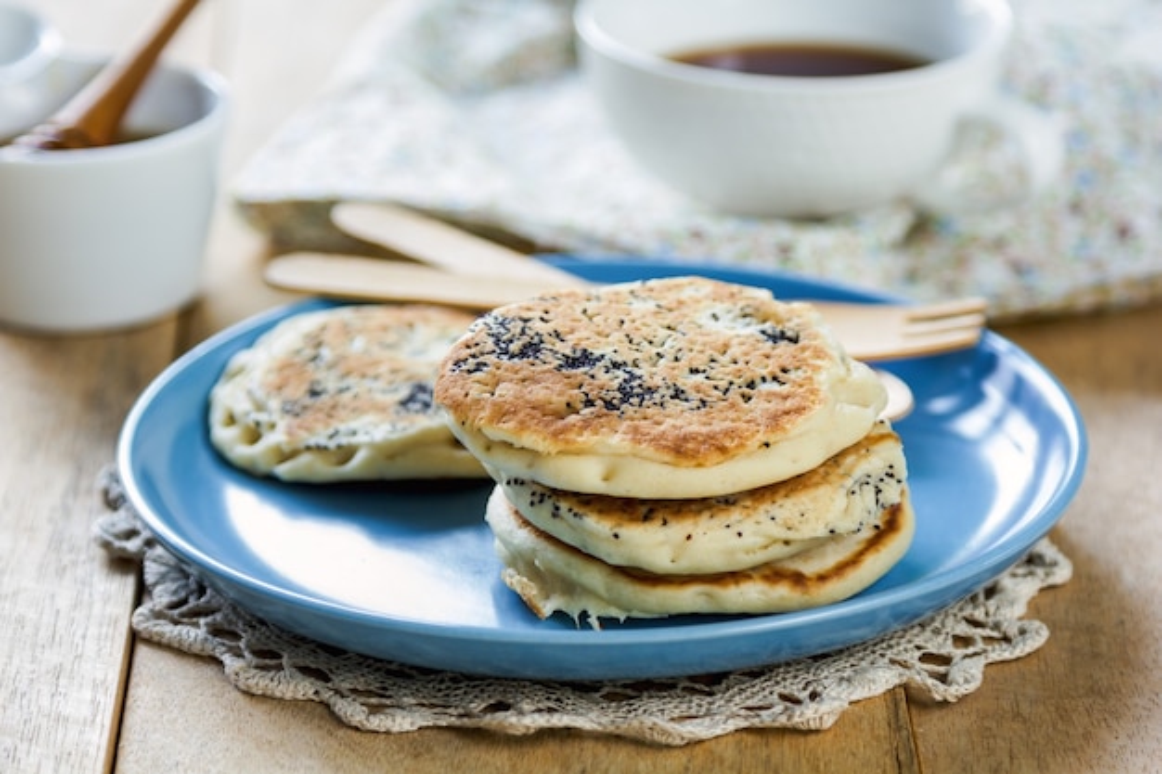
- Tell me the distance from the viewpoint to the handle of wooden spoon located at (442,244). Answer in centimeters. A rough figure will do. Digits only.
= 64
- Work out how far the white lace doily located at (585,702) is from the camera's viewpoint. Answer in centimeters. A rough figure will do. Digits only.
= 47
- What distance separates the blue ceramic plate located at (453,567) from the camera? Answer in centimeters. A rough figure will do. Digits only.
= 51
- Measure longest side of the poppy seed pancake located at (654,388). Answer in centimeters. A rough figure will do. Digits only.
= 9
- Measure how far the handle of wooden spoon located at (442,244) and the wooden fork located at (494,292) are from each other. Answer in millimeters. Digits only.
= 44
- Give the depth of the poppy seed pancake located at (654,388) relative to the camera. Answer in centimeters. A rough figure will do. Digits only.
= 48
